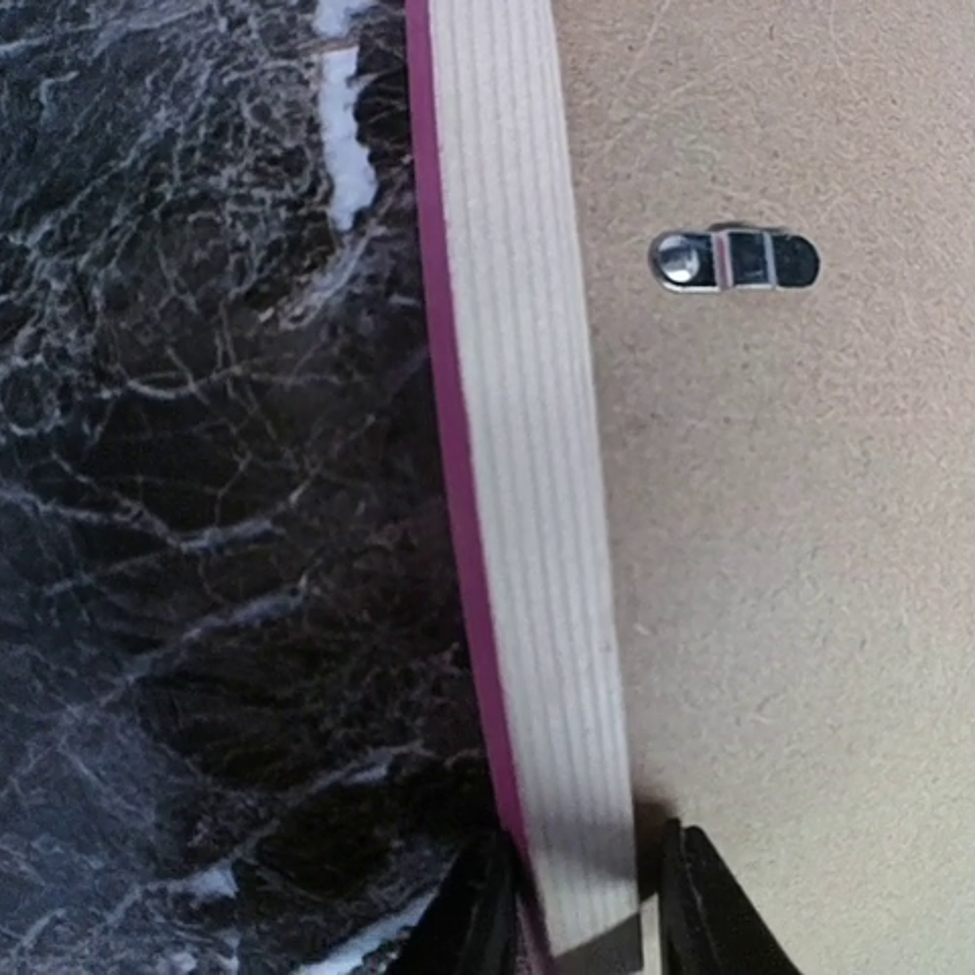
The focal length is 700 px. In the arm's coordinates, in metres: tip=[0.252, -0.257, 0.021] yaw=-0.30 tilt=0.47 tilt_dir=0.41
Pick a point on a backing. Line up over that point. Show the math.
Backing: pixel (913, 510)
Going straight down, the gripper lands at: (588, 859)
Gap right in the picture ≈ 0.062 m
Gap up in the picture ≈ 0.047 m
Picture right, in the arm's axes = (cos(yaw), sin(yaw)) = (cos(-0.30), sin(-0.30)) = (0.955, -0.296)
Picture up, in the arm's axes = (-sin(yaw), cos(yaw)) = (0.296, 0.955)
Move = gap right × picture right + gap up × picture up = 0.062 × (0.955, -0.296) + 0.047 × (0.296, 0.955) = (0.073, 0.027) m
Target = tip + move = (0.252, -0.257) + (0.073, 0.027) = (0.325, -0.230) m
Length of the move = √(0.073² + 0.027²) = 0.078 m
Lined up already (within 0.02 m)? 0.078 ≥ 0.02, so no
